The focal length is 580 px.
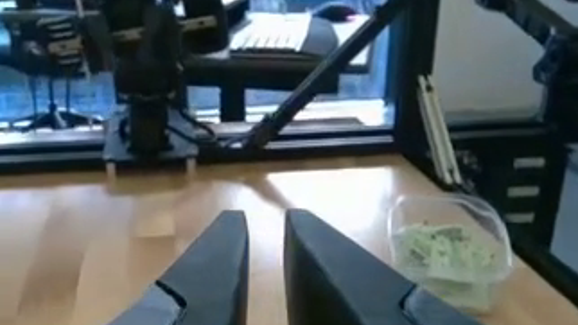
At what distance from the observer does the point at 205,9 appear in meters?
0.587

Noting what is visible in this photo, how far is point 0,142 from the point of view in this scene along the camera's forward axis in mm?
802

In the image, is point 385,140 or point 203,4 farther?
point 385,140

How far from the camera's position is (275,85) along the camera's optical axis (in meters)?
1.130

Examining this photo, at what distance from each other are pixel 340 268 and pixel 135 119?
2.338 feet

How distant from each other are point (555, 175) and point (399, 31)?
1.131 feet

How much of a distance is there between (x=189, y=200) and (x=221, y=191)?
0.046 meters

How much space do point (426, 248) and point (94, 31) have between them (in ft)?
1.231

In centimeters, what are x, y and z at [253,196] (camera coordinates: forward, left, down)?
(71.5, 4.5, 4.1)

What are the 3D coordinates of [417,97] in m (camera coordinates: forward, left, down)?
(0.845, -0.174, -0.091)

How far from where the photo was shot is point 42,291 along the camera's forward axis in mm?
506

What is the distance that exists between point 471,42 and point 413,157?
8.563 ft

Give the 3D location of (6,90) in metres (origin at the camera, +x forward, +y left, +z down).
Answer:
(3.122, 1.628, -0.411)

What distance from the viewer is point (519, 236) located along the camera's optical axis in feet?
2.145

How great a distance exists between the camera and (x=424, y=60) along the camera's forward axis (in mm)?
827

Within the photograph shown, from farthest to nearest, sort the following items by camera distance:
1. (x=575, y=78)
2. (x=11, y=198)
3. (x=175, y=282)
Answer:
(x=575, y=78) > (x=11, y=198) > (x=175, y=282)

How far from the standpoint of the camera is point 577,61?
88.6cm

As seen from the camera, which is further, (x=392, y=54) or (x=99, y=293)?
(x=392, y=54)

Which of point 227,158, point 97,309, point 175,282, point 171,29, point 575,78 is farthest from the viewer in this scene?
point 575,78

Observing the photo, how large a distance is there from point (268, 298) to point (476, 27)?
3.021 m

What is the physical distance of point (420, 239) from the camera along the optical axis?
0.564 meters

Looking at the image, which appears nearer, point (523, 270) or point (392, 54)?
point (523, 270)

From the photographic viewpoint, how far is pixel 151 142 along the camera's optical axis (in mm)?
766
